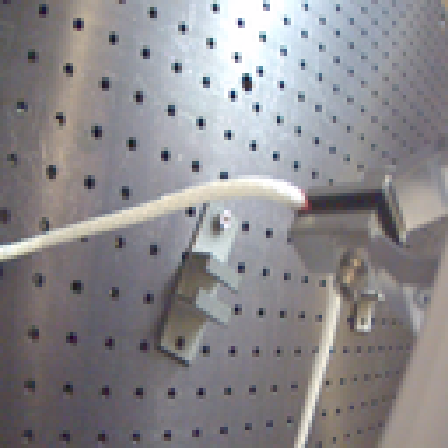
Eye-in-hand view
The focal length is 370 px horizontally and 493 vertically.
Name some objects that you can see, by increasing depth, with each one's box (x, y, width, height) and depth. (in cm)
- gray metal bracket: [161, 203, 81, 161], 23.5 cm
- gray metal bracket: [354, 290, 31, 42], 38.1 cm

